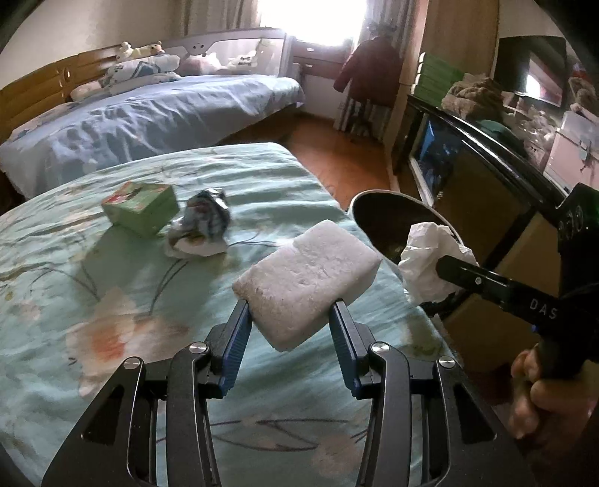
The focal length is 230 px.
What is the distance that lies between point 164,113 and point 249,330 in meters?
0.666

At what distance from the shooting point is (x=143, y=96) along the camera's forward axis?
0.504 metres

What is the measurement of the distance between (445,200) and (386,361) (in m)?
0.670

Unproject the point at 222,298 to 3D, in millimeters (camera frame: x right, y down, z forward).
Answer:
(-51, 40, 173)

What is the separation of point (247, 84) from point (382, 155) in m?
1.465

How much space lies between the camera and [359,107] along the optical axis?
1992 millimetres

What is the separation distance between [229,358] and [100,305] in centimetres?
15.3

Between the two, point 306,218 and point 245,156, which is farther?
point 245,156

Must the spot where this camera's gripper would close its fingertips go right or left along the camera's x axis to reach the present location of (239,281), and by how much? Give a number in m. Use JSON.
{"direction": "left", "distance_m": 0.027}

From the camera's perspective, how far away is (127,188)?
206 mm

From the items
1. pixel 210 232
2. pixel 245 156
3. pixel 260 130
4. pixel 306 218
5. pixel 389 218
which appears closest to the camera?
pixel 210 232

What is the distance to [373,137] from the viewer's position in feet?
7.139

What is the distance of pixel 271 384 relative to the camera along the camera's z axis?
5.13 inches

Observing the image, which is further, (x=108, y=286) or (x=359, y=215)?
(x=359, y=215)

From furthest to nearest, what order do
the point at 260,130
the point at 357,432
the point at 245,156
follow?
1. the point at 260,130
2. the point at 245,156
3. the point at 357,432

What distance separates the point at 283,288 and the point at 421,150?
117.9 cm

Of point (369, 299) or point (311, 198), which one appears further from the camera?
point (311, 198)

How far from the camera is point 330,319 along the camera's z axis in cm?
11.1

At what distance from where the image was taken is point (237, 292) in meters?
0.124

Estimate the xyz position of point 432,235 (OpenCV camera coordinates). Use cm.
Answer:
(11.2, -0.9, 15.5)

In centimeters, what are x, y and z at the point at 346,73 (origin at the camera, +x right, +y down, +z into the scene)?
(50.9, -152.5, 158.1)

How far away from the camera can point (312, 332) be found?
0.112m

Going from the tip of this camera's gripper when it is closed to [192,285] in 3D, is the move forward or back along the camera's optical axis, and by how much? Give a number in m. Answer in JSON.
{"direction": "forward", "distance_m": 0.046}

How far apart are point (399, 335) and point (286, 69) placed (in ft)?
6.626

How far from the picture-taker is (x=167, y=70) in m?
1.209

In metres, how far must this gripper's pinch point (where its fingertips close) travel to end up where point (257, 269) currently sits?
0.028

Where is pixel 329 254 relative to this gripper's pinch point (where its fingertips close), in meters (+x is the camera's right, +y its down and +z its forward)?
(0.024, -0.030, 0.002)
